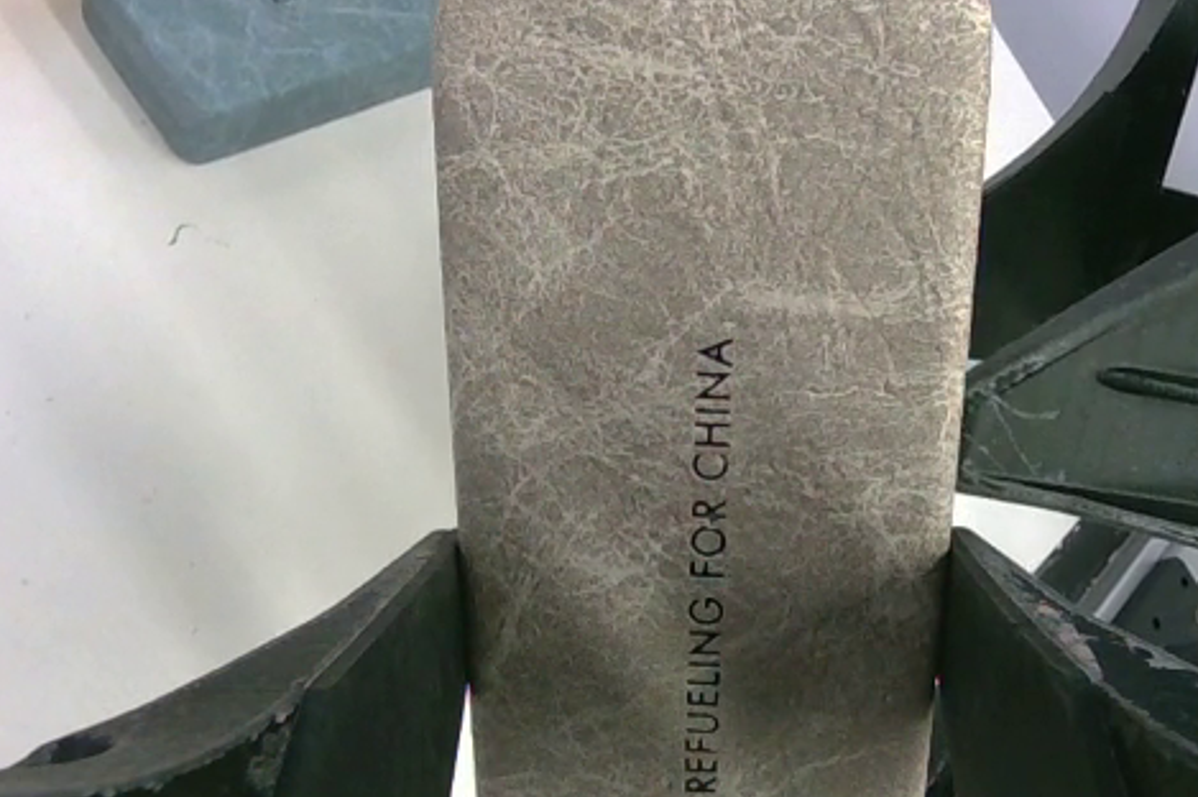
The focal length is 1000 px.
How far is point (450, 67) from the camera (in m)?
0.112
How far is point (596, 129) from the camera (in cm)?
11.2
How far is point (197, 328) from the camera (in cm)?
32.2
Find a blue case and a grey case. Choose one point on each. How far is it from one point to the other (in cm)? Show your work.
Blue case: at (259, 26), depth ≈ 32.8 cm
Grey case: at (713, 144), depth ≈ 11.2 cm
Gap across the image ≈ 18.2 cm
Depth gap = 32.8 − 11.2 = 21.6 cm
Distance = √(gap across the image² + depth gap²) = √(18.2² + 21.6²) = 28.2 cm
